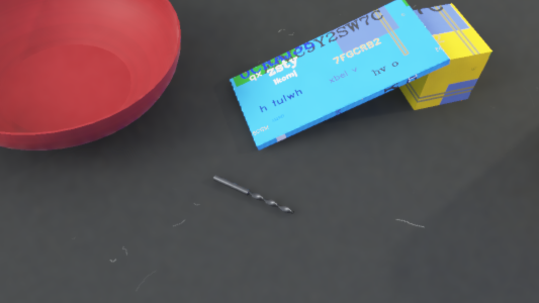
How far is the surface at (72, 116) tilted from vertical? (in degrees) 90°
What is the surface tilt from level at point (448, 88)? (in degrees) 90°
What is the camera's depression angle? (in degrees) 50°
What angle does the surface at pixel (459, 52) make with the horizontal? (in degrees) 2°
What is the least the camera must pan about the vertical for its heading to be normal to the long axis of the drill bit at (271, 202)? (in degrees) 27°
